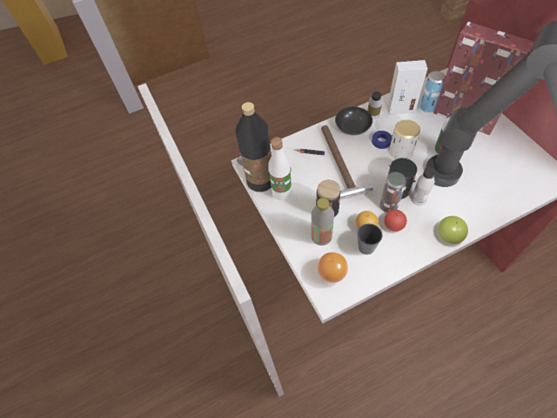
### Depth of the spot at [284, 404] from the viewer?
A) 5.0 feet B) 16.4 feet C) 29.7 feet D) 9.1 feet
A

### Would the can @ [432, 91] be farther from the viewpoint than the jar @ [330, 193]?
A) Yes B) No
A

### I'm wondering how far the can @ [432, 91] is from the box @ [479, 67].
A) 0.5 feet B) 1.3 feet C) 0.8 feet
A

